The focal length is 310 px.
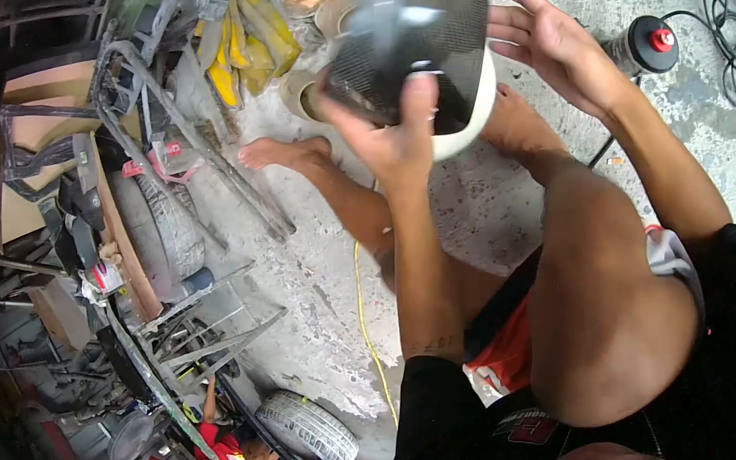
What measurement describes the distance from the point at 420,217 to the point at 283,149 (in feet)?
1.619

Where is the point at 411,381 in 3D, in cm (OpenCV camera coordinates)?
(4.9, 18.5, 34.5)

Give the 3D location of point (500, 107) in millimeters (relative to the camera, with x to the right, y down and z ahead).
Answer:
(217, -197, 449)

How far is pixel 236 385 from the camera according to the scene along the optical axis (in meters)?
1.766

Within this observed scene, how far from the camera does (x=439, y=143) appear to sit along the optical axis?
1.484 ft

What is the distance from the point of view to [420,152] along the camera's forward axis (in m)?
0.257

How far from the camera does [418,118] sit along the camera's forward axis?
0.765 ft

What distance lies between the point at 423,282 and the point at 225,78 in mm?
871

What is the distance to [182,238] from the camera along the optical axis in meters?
1.175

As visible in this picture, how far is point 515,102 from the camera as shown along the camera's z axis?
440mm

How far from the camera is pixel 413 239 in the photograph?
12.74 inches

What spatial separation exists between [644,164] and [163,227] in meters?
1.435

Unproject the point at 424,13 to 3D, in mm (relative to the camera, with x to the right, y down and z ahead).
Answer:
(38, -152, 179)

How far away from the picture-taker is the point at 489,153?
0.620 metres

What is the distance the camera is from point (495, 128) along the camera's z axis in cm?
45.6
